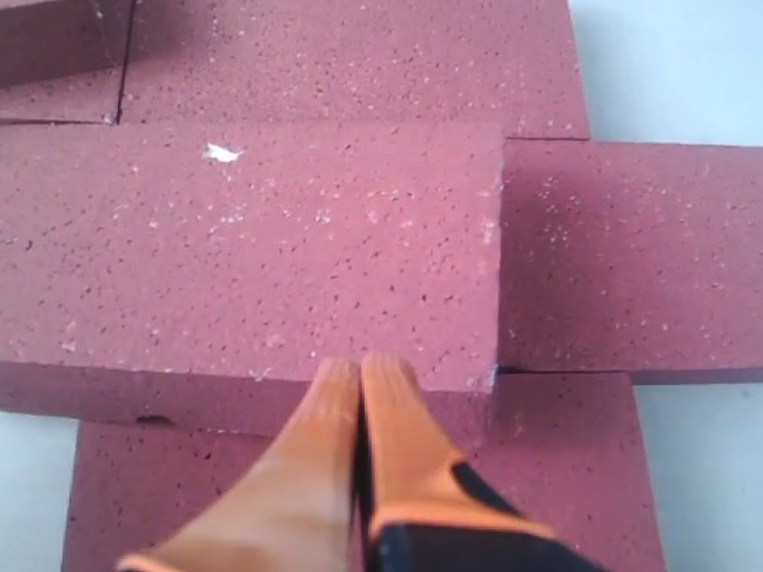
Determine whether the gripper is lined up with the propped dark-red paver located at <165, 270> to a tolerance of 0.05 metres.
no
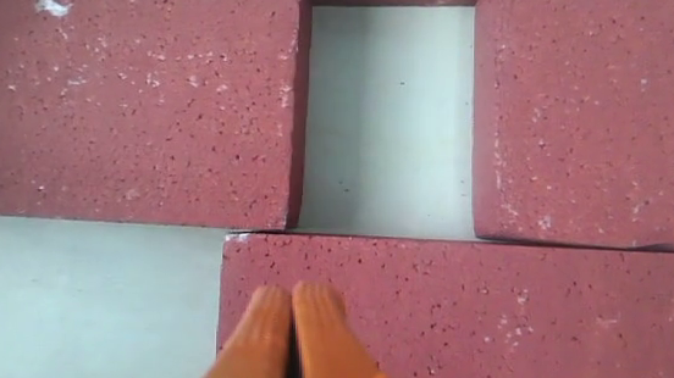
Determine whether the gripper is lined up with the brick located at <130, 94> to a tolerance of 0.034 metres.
no
